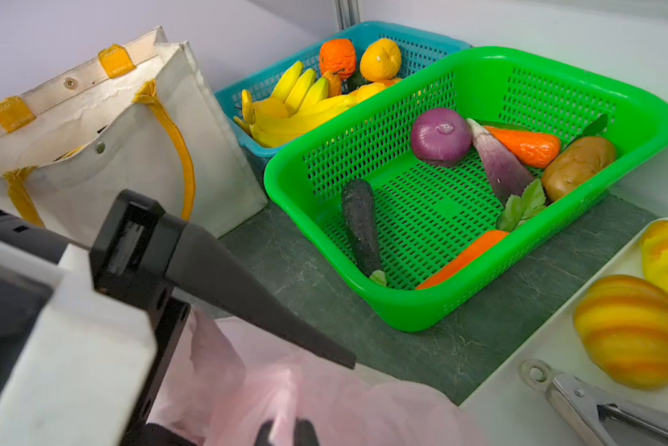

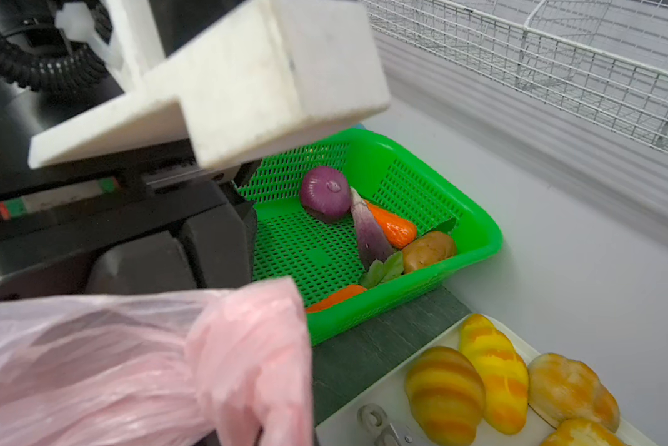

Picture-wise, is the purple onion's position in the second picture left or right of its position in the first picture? left
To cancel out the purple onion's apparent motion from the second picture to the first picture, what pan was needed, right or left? right
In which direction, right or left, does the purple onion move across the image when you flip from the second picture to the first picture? right
